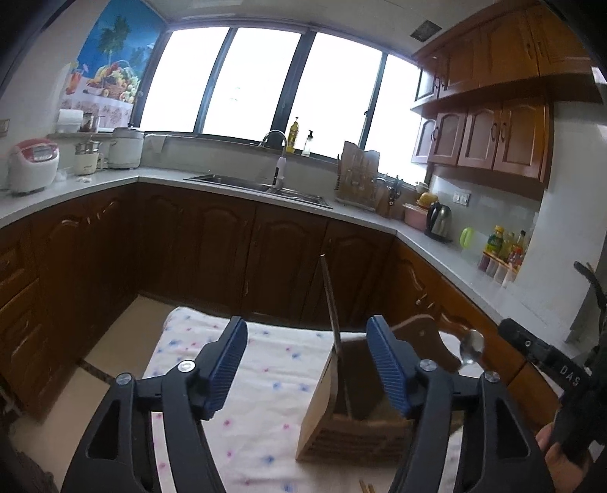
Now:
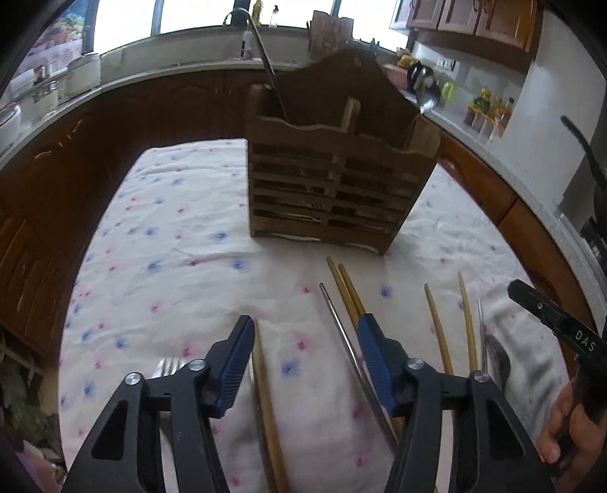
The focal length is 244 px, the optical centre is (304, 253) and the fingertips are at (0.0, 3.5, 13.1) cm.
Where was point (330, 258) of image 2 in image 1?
[362, 479]
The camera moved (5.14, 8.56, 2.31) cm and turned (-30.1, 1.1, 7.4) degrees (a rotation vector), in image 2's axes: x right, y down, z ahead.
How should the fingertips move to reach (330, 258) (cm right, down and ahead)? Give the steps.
Same point in image 1: (362, 479)
Lens distortion: too large to triangulate
Estimated depth ~ 22.1 cm
Right of the camera = (x - centre x) * depth / focal length = (330 - 304) * 22.1 / 244 = 2.4 cm
Down from the camera = (y - centre y) * depth / focal length = (258 - 253) * 22.1 / 244 = 0.5 cm
Offset = (right, down, depth) - fingertips = (2.4, 0.5, 22.1) - (0.0, 3.5, 13.1) = (2.4, -3.0, 9.0) cm
Would closing now pinch that exact spot? no
